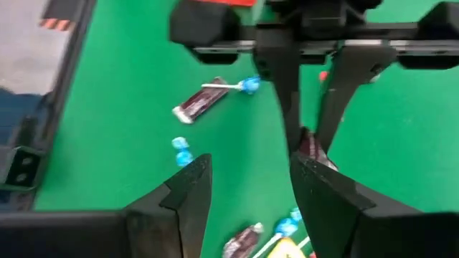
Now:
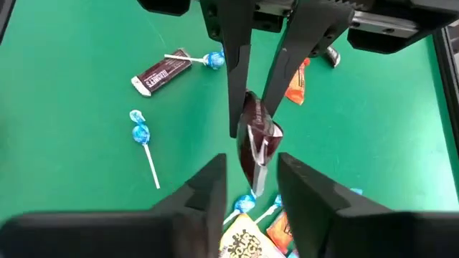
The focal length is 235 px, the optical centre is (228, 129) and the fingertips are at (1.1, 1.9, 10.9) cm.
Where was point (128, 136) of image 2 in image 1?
[173, 163]
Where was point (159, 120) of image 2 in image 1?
[200, 144]
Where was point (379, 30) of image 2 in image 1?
[429, 53]
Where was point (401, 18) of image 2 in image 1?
[452, 40]
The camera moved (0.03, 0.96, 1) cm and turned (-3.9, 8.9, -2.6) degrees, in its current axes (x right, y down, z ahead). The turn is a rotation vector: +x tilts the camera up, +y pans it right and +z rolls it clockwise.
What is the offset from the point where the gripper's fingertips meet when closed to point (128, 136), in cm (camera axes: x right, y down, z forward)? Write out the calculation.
In image 1: (173, 163)
Lens distortion: small
With the camera's turn undone = (173, 163) rotated by (3.9, -8.9, 2.6) degrees = (132, 145)
Disparity in y = 145 - 136 = 9 px, too small to triangulate
Estimated depth ~ 28.1 cm
Right of the camera = (x - centre x) * depth / focal length = (128 - 228) * 28.1 / 235 = -12.0 cm
Down from the camera = (y - centre y) * depth / focal length = (136 - 129) * 28.1 / 235 = 0.8 cm
From the fingertips = (right, down, depth) - fingertips = (-12.0, 0.8, 28.1) - (1.1, 1.9, 10.9) = (-13.1, -1.1, 17.2) cm
Is that point where the fingertips would close? no
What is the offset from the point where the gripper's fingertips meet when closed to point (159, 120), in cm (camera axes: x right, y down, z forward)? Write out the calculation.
In image 1: (200, 144)
Lens distortion: small
With the camera's turn undone = (200, 144) rotated by (3.9, -8.9, 2.6) degrees = (162, 126)
Disparity in y = 126 - 120 = 6 px, too small to triangulate
Estimated depth ~ 29.6 cm
Right of the camera = (x - centre x) * depth / focal length = (159 - 228) * 29.6 / 235 = -8.7 cm
Down from the camera = (y - centre y) * depth / focal length = (120 - 129) * 29.6 / 235 = -1.1 cm
From the fingertips = (right, down, depth) - fingertips = (-8.7, -1.1, 29.6) - (1.1, 1.9, 10.9) = (-9.8, -3.0, 18.7) cm
Is that point where the fingertips would close? no
